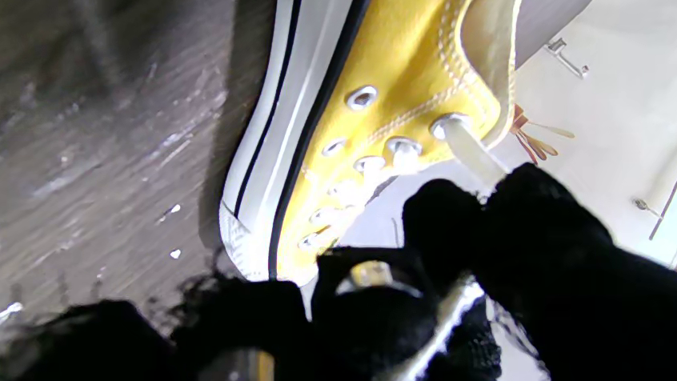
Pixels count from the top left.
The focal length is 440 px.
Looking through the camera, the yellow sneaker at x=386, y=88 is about 12.9cm away.
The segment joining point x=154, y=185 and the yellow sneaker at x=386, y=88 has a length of 8.1cm.
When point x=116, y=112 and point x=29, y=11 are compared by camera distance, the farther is point x=116, y=112.
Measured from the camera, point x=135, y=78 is 10.6cm away.
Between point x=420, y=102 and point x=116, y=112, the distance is 8.5cm.
